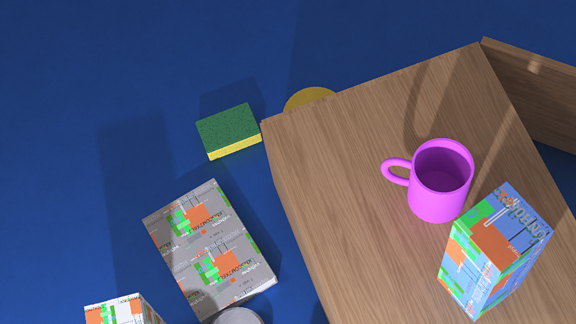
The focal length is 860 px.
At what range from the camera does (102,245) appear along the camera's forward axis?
130.9 cm

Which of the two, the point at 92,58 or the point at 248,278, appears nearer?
the point at 248,278

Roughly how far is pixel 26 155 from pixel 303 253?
489 mm

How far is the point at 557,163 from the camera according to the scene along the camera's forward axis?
130.7 cm

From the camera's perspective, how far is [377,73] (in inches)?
54.86

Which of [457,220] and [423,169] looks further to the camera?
[423,169]

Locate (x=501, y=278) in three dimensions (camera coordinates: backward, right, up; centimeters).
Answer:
(-84.9, 21.1, -11.5)

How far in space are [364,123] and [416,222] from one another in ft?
0.498

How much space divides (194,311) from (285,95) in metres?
0.385

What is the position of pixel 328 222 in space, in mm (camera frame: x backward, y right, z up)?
(-1071, 51, -75)

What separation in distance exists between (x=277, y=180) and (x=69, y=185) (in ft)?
1.195

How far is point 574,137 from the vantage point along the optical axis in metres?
1.264

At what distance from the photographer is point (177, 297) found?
1267 mm

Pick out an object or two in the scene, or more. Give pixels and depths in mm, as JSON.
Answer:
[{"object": "sponge", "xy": [229, 131], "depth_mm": 1332}, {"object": "box", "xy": [492, 250], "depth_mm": 829}, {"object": "book", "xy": [209, 251], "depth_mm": 1258}, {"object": "mug", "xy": [437, 175], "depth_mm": 1081}]

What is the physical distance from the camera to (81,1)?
149.6 centimetres

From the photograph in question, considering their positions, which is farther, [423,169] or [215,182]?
[215,182]

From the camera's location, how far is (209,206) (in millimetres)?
1287

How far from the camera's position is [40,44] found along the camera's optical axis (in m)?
1.466
